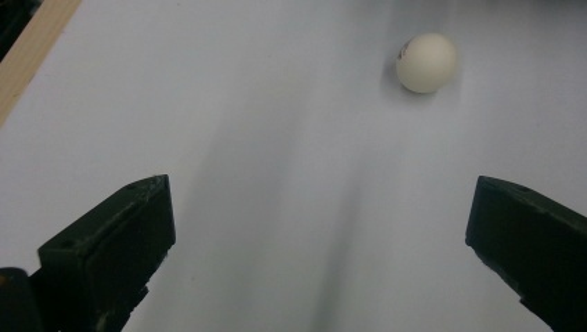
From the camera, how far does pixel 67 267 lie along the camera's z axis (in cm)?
5.2

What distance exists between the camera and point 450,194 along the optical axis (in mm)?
198

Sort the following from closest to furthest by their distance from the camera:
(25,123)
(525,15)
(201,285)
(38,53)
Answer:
(201,285), (525,15), (25,123), (38,53)

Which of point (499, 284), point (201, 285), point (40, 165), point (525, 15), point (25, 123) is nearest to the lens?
point (499, 284)

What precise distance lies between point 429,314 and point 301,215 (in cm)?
9.8

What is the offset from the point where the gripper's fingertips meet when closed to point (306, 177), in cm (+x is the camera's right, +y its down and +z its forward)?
(0.0, 0.1, 10.6)

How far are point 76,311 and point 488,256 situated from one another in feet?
0.321

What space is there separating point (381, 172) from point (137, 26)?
0.286 m

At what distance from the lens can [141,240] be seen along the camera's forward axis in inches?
2.67

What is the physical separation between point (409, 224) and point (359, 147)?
2.51 inches

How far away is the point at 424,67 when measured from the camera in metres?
0.197

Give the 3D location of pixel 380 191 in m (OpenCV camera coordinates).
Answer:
(0.059, 0.017, 0.206)

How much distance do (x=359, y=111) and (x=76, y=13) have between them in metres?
0.337

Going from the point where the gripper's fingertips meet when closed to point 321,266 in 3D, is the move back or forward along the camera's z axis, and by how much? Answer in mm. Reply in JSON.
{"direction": "forward", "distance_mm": 82}

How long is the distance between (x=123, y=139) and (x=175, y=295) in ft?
0.466

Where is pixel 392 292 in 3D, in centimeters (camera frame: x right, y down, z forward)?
(6.0, 7.7, 18.3)

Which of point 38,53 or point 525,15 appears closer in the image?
point 525,15

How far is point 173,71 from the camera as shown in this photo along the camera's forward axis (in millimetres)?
279

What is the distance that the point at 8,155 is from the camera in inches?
10.86

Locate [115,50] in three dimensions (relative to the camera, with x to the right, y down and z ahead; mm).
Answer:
(-180, -117, 302)

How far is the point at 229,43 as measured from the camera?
279 mm

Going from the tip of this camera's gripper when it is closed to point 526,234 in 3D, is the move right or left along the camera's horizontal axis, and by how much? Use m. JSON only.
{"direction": "right", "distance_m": 0.047}

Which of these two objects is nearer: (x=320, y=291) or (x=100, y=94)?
(x=320, y=291)

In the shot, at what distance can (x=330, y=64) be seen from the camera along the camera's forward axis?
25.1 cm

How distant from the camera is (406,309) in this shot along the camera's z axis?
0.179 m

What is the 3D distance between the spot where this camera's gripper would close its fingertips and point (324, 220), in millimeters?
97

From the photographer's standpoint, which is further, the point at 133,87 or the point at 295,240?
the point at 133,87
